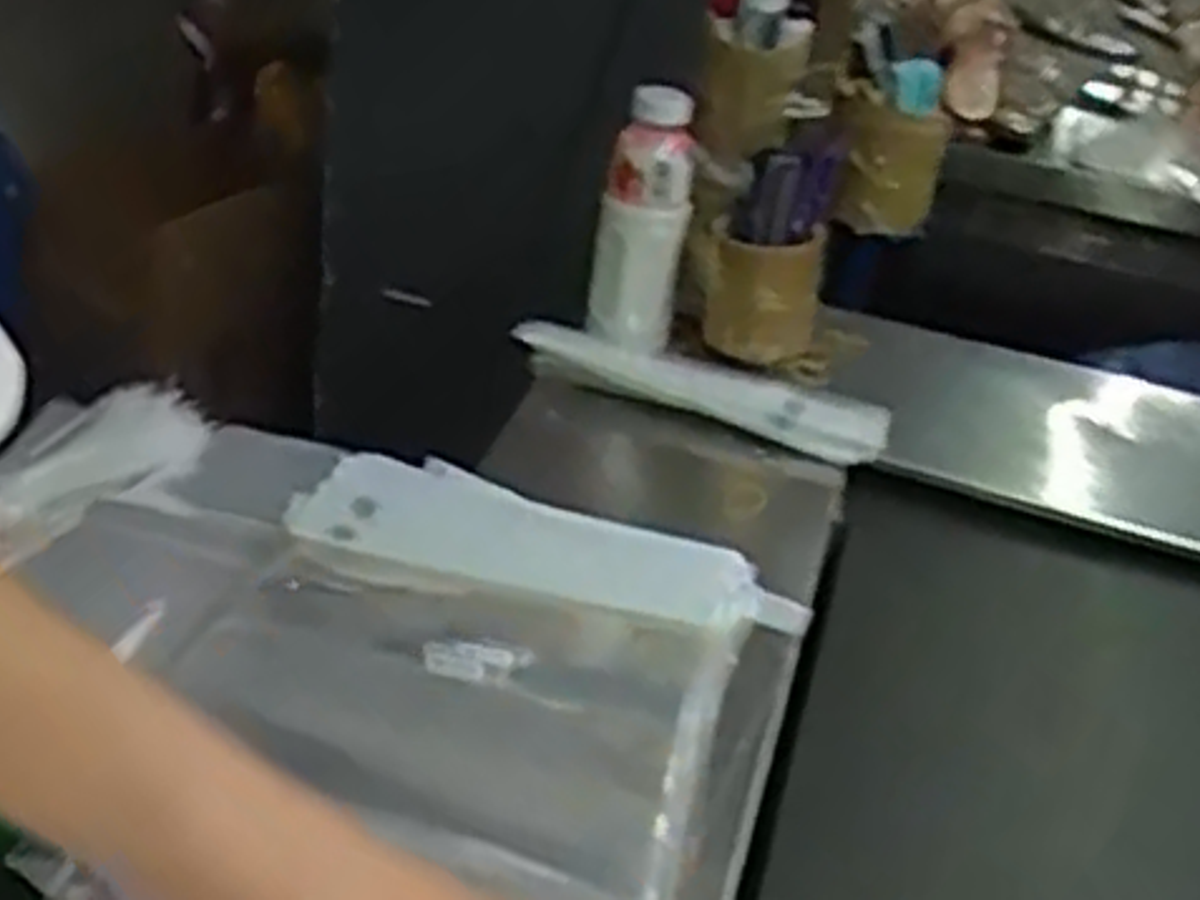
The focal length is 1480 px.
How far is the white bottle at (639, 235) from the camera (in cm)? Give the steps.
Endpoints: (669, 85), (621, 347)
Real size ≈ 20.1 cm
Size in the image = √((669 − 621)² + (347 − 85)²) = 266 px
Distance = focal length × real size ÷ size in the image = 1480 × 20.1 ÷ 266 = 111.8 cm
